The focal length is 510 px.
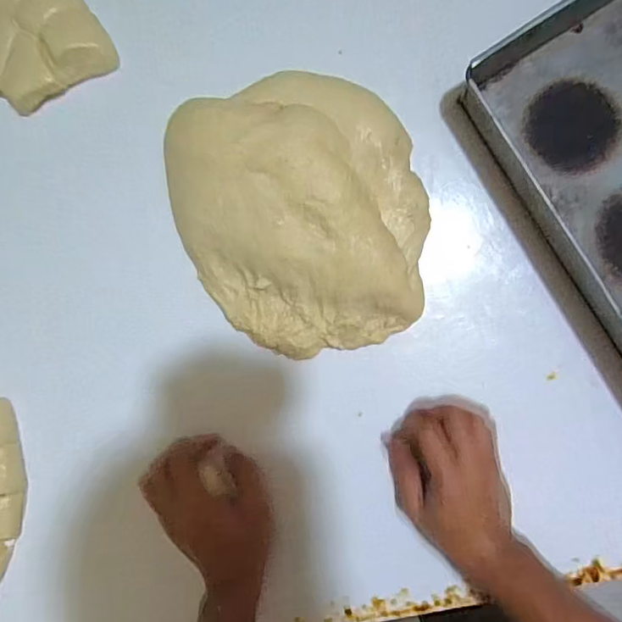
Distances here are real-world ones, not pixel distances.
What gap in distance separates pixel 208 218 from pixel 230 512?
0.252 metres

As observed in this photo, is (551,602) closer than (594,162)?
Yes

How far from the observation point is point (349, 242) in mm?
434

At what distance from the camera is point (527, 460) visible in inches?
19.26

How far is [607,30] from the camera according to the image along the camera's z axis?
46.1 cm

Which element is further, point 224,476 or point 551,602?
point 224,476

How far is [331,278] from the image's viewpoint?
44.3 cm

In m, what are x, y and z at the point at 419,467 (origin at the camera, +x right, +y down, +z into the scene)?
(0.095, 0.137, 0.449)

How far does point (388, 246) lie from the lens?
440mm

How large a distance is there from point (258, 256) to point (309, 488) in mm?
233

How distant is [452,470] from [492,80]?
353 mm

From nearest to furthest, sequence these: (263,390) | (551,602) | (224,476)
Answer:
(551,602) < (224,476) < (263,390)

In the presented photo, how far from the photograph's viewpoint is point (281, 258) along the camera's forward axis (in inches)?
17.55

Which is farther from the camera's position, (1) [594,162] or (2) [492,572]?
(1) [594,162]

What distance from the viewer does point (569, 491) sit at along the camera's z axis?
48.2 cm

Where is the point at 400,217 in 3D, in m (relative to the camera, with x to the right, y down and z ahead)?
(0.079, -0.083, 0.454)

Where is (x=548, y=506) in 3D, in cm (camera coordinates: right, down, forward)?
(22.4, 18.4, 48.5)

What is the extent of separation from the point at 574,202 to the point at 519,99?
0.352 feet

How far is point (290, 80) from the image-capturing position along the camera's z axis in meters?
0.464

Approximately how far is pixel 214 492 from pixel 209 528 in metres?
0.028

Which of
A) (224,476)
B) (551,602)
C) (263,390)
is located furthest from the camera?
(263,390)

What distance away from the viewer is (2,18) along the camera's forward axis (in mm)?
472

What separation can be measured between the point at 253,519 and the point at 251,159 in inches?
11.91
